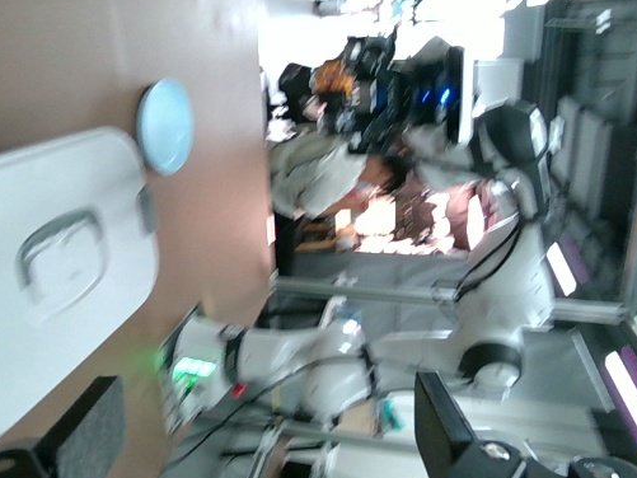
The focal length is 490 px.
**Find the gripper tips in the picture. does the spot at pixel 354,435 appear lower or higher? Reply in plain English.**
In the picture, the spot at pixel 354,435 appears lower than the gripper tips.

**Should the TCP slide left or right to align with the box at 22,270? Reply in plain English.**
Relative to the end effector, the box at 22,270 falls on the left.

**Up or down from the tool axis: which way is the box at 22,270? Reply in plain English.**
In the gripper frame, the vertical direction toward the box at 22,270 is down.

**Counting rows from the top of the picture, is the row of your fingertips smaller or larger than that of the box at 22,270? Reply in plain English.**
The row number is larger for the fingertips.

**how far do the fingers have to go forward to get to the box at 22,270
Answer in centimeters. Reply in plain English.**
Depth-wise, along the approach, the box at 22,270 lies in front of the fingers by 29.1 cm.

